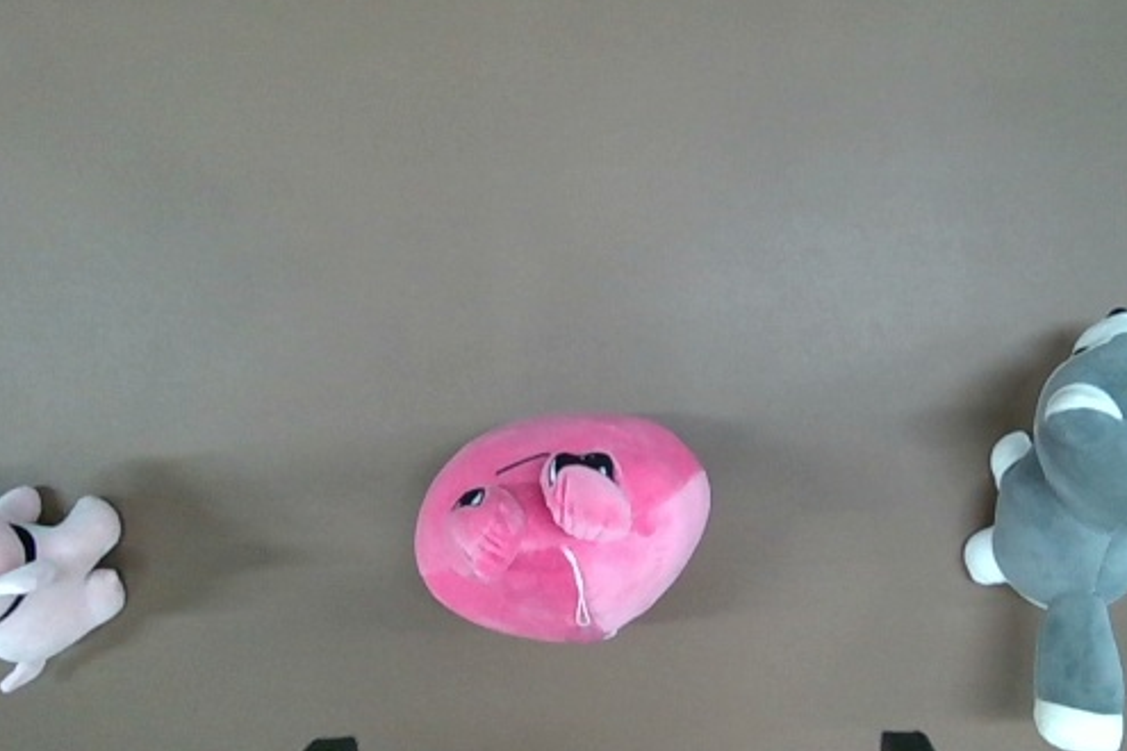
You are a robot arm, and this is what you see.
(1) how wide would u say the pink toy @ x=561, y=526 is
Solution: 17.5 centimetres
